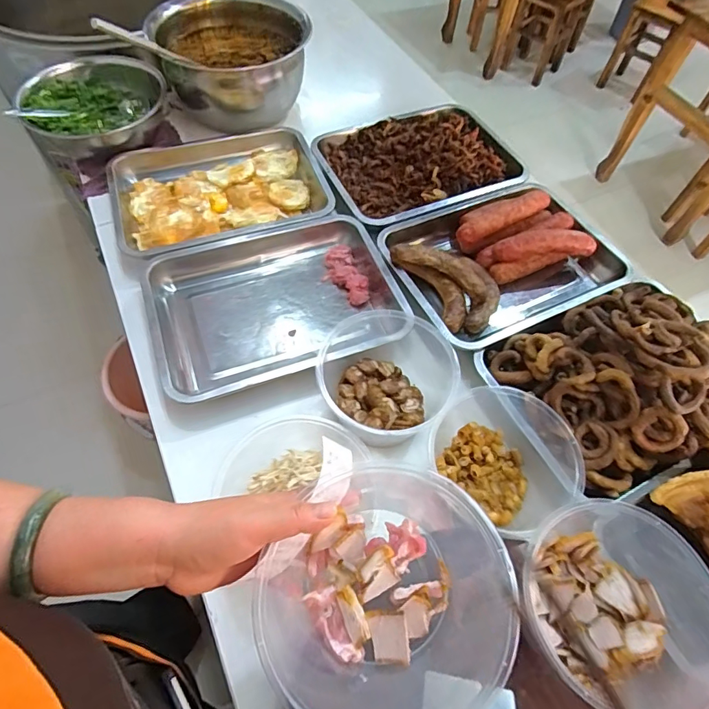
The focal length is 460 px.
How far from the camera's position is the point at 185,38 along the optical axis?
950 millimetres

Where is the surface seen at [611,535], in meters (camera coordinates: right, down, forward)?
(0.314, 0.221, 0.567)

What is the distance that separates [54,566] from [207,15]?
3.531ft

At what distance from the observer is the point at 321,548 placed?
15.41 inches

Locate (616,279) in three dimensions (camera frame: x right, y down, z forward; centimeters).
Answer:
(41.0, -11.7, 72.8)

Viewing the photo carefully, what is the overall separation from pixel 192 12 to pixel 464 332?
0.863 metres

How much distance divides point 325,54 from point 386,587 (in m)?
1.347

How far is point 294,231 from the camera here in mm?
765

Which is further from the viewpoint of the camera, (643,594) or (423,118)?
(423,118)

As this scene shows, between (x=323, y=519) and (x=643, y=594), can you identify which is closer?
(x=323, y=519)

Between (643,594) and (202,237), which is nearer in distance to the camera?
(643,594)

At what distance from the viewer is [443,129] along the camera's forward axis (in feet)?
2.923

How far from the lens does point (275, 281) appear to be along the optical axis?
74.7 centimetres

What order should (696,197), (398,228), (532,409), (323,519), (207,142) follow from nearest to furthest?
(323,519), (532,409), (398,228), (207,142), (696,197)

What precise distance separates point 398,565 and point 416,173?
2.314 feet

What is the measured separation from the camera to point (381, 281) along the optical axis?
0.757 metres

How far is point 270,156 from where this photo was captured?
901 millimetres

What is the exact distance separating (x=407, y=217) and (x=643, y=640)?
0.632m

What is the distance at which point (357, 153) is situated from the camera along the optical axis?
900 millimetres

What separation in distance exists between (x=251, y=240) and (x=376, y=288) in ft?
0.708

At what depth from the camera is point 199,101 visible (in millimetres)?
892

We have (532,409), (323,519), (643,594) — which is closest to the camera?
(323,519)

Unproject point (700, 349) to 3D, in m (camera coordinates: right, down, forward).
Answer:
(0.396, -0.006, 0.532)
